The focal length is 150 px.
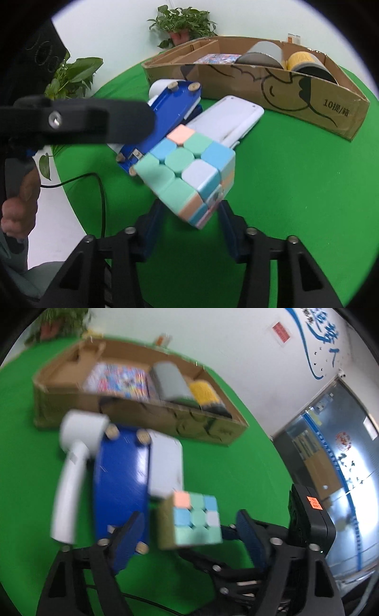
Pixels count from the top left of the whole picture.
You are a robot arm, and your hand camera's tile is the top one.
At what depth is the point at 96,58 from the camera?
0.27m

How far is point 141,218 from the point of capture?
0.09 m

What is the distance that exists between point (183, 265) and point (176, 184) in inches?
2.94

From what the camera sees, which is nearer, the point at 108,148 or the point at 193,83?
the point at 193,83

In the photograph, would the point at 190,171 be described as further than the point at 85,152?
No

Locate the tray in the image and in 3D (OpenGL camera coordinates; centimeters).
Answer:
[166,118], at (-2.7, 4.8, -15.5)

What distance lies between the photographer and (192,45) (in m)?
0.35

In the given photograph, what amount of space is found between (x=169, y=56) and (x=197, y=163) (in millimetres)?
357

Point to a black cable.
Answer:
(102, 201)

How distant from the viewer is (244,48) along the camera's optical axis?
0.35m

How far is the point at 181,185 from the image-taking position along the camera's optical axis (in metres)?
0.08

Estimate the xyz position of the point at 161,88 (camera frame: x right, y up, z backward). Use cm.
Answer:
(-4.0, 10.3, -18.3)

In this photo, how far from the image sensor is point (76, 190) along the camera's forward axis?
0.587ft

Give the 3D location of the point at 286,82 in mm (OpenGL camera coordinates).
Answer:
(114, 93, -124)

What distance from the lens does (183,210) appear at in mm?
75

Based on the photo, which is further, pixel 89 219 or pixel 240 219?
pixel 89 219

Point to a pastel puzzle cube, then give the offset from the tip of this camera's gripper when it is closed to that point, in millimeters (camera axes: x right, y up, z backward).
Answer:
(187, 175), offset (-3, 28, 44)

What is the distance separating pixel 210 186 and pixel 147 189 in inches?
3.57

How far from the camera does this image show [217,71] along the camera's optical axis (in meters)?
0.17

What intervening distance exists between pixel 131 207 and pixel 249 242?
124 mm
